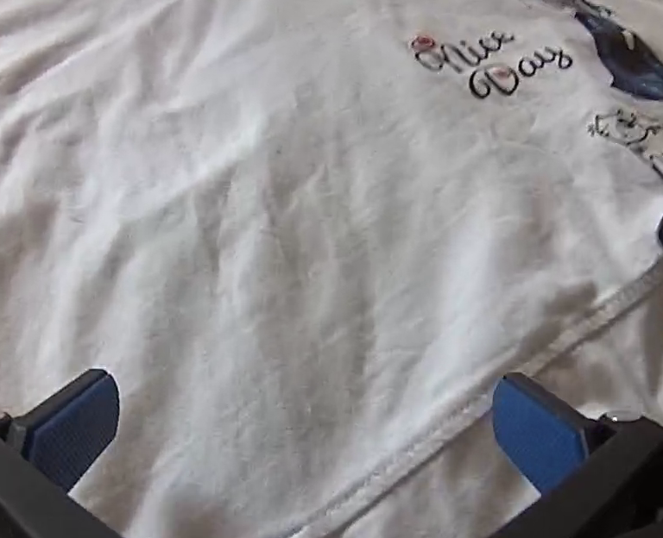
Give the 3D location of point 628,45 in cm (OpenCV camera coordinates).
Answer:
(16.1, -11.8, 30.5)

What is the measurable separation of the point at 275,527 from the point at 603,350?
11.1cm

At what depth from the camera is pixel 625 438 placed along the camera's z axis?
0.298 ft

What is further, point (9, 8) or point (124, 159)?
point (9, 8)

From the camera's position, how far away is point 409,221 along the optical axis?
0.216 metres

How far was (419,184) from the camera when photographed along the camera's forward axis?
22.8 cm

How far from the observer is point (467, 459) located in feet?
0.540

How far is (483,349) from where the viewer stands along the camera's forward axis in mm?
185

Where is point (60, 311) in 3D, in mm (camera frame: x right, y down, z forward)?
(-83, 14, 186)

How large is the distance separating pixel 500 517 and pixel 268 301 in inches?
3.60

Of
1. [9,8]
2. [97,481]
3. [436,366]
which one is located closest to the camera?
[97,481]

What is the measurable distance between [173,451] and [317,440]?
3.8 cm

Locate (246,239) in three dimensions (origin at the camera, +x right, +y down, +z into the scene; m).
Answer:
(-0.027, -0.010, 0.206)

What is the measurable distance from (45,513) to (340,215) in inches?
6.26

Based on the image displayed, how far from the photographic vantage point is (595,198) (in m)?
0.226

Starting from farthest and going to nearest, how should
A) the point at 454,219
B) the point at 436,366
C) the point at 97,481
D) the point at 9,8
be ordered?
1. the point at 9,8
2. the point at 454,219
3. the point at 436,366
4. the point at 97,481

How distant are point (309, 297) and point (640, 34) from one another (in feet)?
0.853

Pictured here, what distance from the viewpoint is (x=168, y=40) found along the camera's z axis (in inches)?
11.12

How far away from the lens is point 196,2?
0.307 metres

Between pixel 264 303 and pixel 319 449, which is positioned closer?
pixel 319 449

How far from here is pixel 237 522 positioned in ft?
0.492

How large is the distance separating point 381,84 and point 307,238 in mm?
92

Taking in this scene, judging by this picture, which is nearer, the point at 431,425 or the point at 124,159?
the point at 431,425
